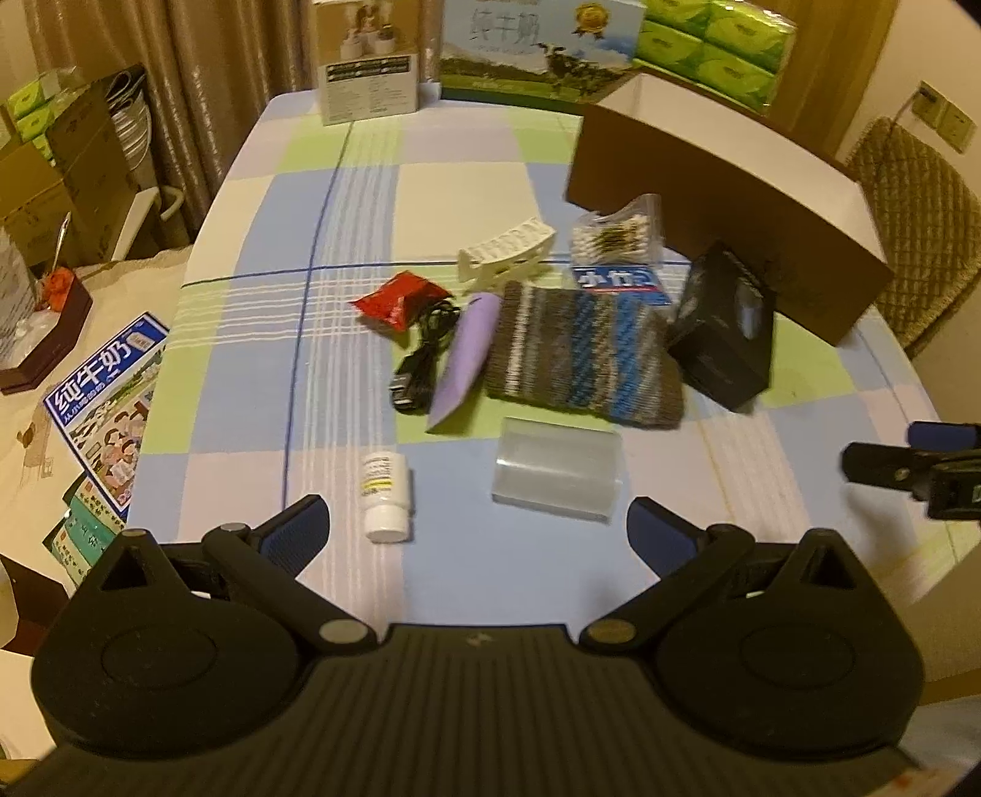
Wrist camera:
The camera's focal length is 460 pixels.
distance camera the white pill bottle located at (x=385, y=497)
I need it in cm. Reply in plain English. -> The white pill bottle located at (x=385, y=497) lies at roughly 24.3 centimeters from the camera.
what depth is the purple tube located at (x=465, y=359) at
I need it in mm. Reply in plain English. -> The depth of the purple tube located at (x=465, y=359) is 291 millimeters.
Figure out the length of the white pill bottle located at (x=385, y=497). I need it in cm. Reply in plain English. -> In the real world, the longest dimension of the white pill bottle located at (x=385, y=497) is about 5.2 centimeters.
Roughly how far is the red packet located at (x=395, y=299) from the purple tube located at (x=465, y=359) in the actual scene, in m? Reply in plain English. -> distance from the red packet located at (x=395, y=299) to the purple tube located at (x=465, y=359) is roughly 0.077 meters
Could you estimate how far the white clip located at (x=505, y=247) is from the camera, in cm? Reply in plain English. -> In camera coordinates, the white clip located at (x=505, y=247) has a depth of 34.7 centimeters.
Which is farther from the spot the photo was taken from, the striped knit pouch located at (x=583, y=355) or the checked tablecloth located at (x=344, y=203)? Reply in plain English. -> When the striped knit pouch located at (x=583, y=355) and the checked tablecloth located at (x=344, y=203) are compared by camera distance, the farther is the checked tablecloth.
